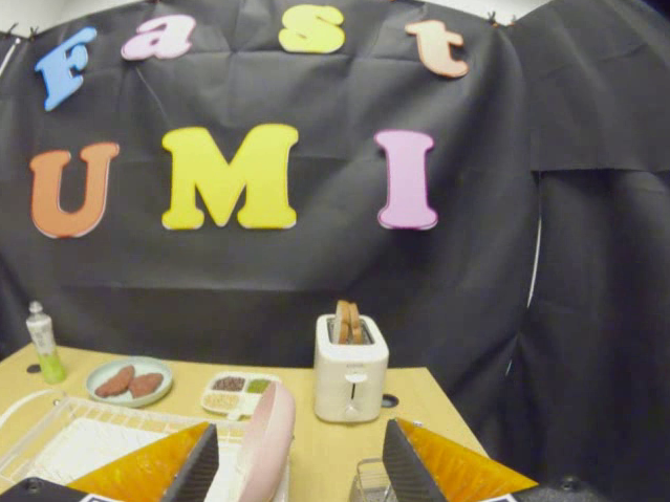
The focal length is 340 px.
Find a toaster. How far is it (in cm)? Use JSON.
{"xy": [349, 363], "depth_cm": 55.0}
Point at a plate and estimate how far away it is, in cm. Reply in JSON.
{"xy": [144, 365], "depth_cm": 73.9}
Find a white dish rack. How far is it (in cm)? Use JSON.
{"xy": [88, 433], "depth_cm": 44.8}
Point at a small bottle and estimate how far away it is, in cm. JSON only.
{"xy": [41, 323], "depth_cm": 55.8}
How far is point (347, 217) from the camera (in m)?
0.823
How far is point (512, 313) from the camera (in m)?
0.886
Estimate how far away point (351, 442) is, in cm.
52.9
